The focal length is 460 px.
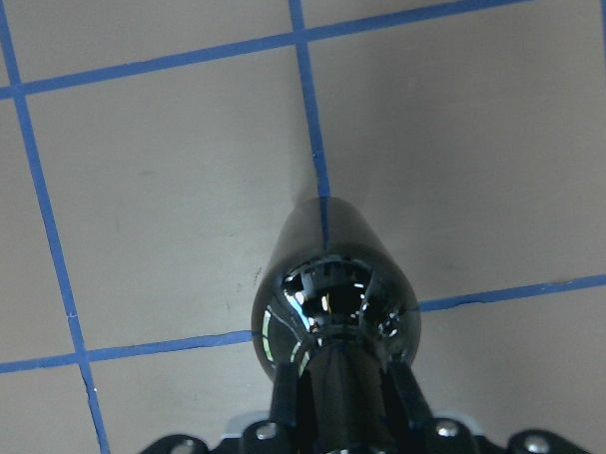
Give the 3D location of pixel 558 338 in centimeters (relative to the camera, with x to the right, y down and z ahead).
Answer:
(23.2, 10.2, 41.6)

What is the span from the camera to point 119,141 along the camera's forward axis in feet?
1.340

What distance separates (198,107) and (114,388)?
10.88 inches

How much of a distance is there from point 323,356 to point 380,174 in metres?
0.272

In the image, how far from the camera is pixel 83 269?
0.427 metres

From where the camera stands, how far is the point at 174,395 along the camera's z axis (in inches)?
17.35

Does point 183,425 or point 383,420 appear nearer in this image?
point 383,420

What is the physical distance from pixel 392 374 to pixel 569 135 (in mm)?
338

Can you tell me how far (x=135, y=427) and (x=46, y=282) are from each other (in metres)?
0.162

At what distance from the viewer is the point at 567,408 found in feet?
1.396

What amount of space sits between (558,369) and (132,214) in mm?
413

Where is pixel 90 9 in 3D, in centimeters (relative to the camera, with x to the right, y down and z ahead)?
(-18.1, -18.6, 39.3)

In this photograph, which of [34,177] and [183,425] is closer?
[34,177]

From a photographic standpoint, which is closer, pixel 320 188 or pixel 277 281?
pixel 277 281

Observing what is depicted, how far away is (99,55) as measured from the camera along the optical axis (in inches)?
15.68

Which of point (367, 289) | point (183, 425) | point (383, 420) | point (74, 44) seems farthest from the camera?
point (183, 425)

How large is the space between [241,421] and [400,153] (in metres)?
0.291

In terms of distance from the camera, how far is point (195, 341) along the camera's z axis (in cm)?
43.2

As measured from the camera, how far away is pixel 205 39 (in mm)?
392

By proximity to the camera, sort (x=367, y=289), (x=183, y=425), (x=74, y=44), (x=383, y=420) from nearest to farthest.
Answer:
(x=383, y=420)
(x=367, y=289)
(x=74, y=44)
(x=183, y=425)

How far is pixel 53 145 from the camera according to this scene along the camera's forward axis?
0.412 m

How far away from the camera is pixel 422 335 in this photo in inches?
16.60

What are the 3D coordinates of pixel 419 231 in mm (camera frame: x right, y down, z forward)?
(103, 4, 408)
